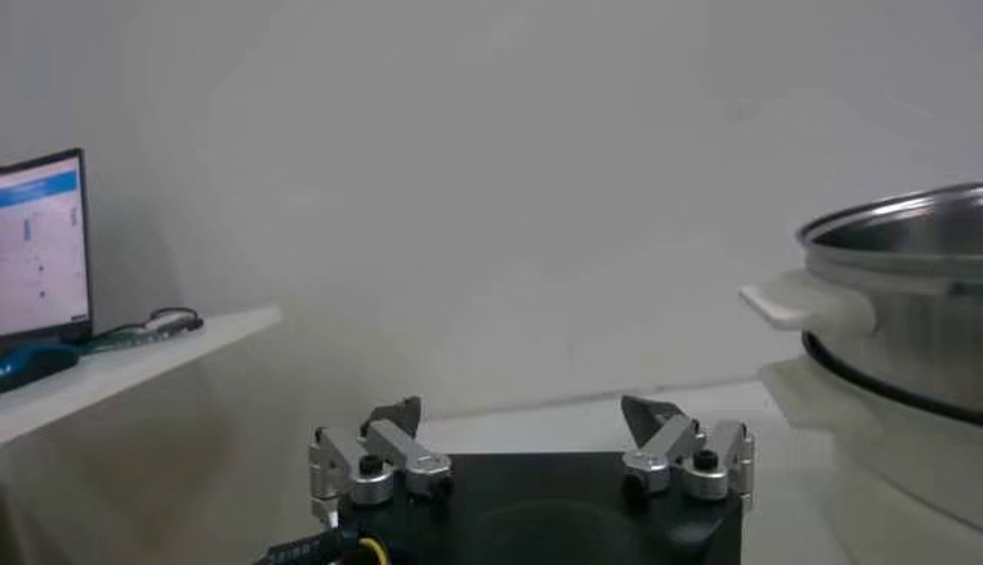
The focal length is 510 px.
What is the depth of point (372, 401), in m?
0.73
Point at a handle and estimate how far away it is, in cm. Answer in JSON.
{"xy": [800, 303], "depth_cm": 27.4}
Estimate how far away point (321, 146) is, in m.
0.67
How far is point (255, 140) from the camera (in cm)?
68.3
